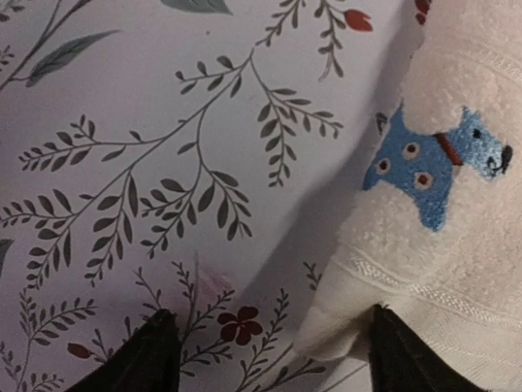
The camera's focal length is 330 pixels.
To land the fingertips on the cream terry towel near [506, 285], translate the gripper 8.4 cm right, 0.5 cm up and 0.4 cm forward.
